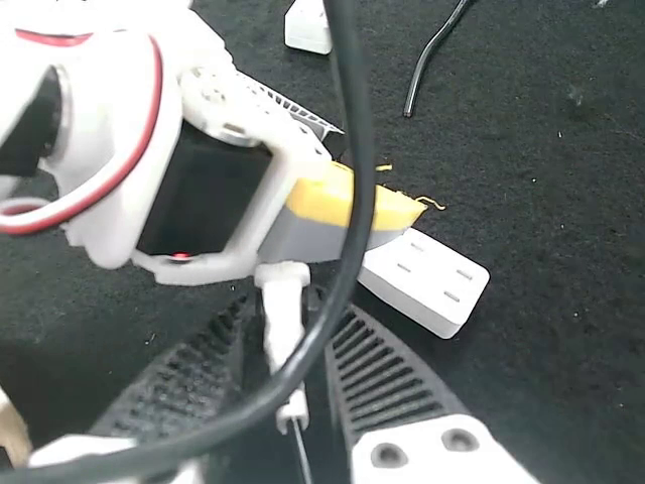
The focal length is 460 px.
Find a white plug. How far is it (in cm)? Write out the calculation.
Location: (417, 274)
Edge pixels: (401, 311), (441, 244)
Size in the image = sqrt((441 - 401)**2 + (311 - 244)**2) = 78 px
Actual size ~ 3.2 cm
Depth = focal length * actual size / size in the image = 460 * 3.2 / 78 = 18.9 cm
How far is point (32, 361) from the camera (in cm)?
17.7
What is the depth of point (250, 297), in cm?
11.9
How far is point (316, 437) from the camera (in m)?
0.15
